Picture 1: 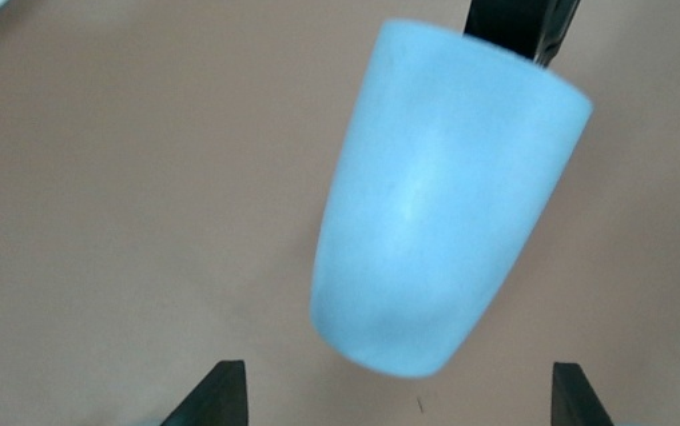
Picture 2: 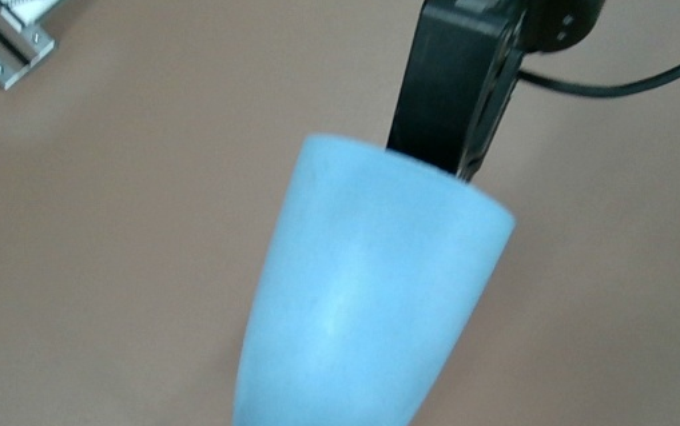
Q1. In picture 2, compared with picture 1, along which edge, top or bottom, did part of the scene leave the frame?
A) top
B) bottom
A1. B)

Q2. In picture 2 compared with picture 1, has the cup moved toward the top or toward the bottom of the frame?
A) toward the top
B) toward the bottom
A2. B)

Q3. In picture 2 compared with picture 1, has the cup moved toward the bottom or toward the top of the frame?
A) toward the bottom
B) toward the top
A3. A)

